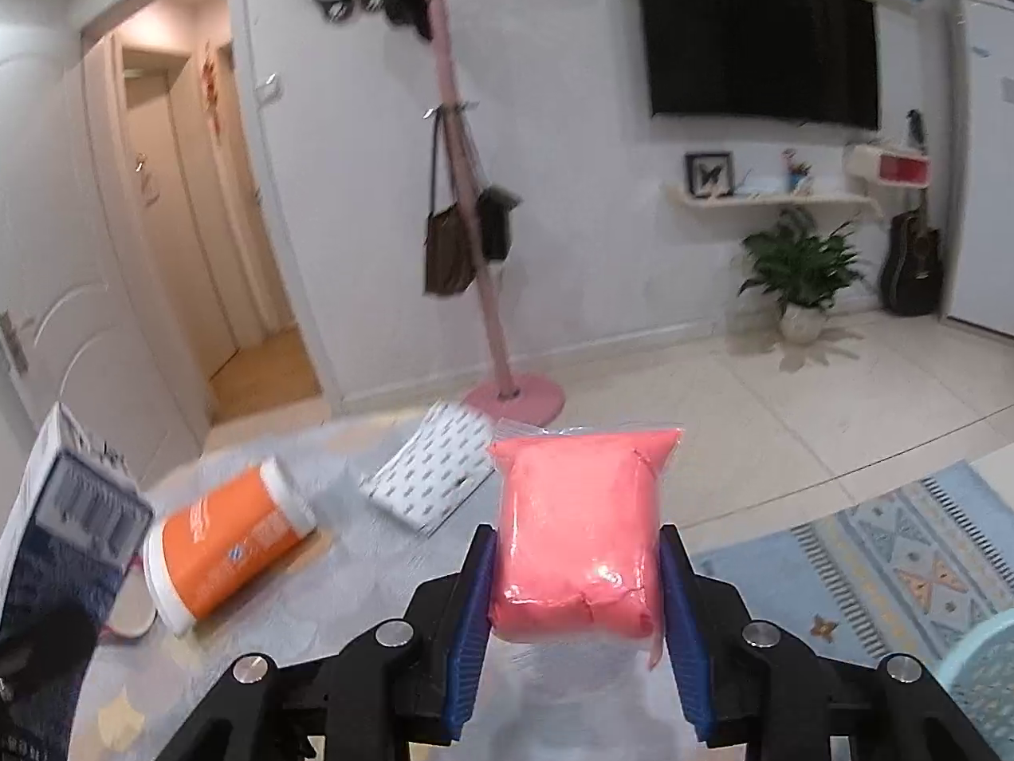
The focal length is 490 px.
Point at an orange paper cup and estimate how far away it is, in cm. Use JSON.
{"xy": [231, 552], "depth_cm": 22.1}
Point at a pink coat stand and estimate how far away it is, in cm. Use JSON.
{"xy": [494, 305], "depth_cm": 149.0}
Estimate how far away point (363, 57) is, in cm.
112.0
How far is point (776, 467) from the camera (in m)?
1.310
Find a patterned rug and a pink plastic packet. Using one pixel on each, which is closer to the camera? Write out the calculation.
Patterned rug: at (901, 560), depth ≈ 56.7 cm
Pink plastic packet: at (578, 536), depth ≈ 10.9 cm
Compare the depths: 10.9 < 56.7
Closer: pink plastic packet
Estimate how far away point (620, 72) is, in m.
1.334
